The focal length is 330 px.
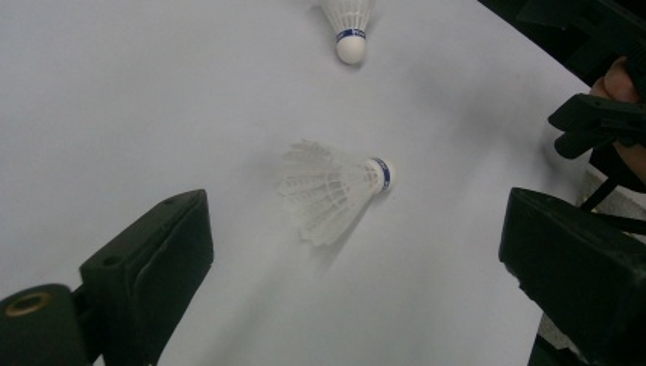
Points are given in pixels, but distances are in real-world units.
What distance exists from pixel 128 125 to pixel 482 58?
352 mm

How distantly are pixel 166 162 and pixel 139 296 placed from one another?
0.168m

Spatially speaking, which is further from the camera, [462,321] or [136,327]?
[462,321]

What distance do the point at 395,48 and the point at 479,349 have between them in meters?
0.272

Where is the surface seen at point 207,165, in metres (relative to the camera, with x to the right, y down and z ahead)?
(-0.077, -0.012, 0.219)

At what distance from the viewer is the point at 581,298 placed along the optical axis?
0.062 meters

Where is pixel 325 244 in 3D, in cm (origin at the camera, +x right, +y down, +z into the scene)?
(0.1, 3.8, 20.4)

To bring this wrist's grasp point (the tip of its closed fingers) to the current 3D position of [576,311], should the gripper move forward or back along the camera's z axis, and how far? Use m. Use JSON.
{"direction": "back", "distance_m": 0.050}

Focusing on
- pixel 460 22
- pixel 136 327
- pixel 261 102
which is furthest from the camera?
pixel 460 22

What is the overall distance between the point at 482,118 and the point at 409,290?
0.636 ft

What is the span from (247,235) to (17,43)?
197 mm

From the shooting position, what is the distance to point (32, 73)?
210 millimetres

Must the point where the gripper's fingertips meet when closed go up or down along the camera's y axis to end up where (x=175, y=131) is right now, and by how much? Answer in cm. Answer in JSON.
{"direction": "up", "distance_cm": 4.2}

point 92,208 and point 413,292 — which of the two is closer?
point 92,208

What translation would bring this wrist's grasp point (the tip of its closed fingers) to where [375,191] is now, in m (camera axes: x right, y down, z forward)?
(0.026, -0.002, 0.112)

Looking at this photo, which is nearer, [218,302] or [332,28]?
[218,302]

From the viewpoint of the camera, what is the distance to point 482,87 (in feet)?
1.120

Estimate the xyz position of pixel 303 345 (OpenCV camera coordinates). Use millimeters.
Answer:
(-11, 93, 190)

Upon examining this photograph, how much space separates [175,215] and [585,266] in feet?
0.277

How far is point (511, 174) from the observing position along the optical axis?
0.300 m

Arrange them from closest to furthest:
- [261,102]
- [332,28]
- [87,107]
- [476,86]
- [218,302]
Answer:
[218,302], [87,107], [261,102], [332,28], [476,86]

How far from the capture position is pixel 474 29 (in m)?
0.385

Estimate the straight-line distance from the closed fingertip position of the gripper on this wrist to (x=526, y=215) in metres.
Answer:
0.053

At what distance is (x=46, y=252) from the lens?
172mm

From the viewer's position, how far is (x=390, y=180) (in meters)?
0.231

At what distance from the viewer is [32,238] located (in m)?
0.173

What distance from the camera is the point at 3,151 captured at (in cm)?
18.6
